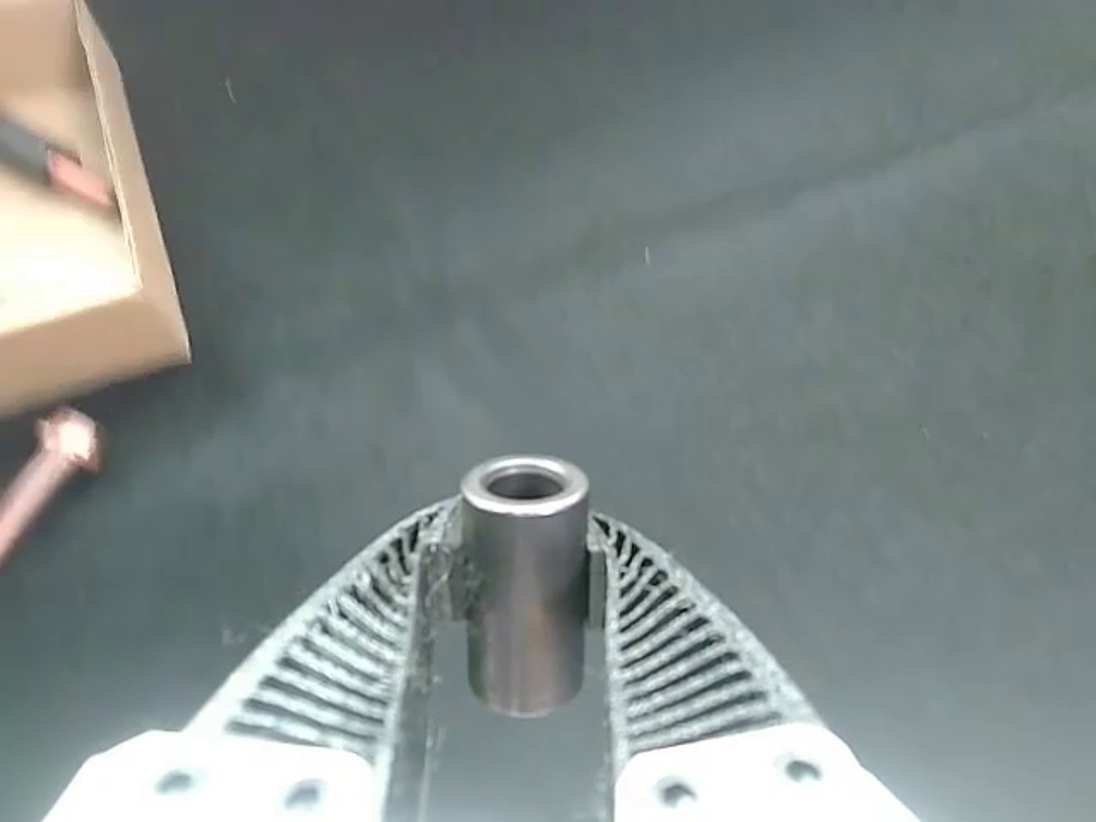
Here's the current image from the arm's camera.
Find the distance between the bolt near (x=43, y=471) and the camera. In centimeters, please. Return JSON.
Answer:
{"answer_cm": 25.2}
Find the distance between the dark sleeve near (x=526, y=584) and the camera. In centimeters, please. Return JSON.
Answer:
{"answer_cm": 11.4}
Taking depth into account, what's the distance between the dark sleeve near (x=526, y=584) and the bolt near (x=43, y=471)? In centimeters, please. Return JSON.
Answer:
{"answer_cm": 21.0}
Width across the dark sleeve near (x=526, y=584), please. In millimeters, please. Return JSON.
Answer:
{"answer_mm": 21}
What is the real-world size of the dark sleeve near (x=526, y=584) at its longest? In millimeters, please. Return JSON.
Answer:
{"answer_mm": 41}
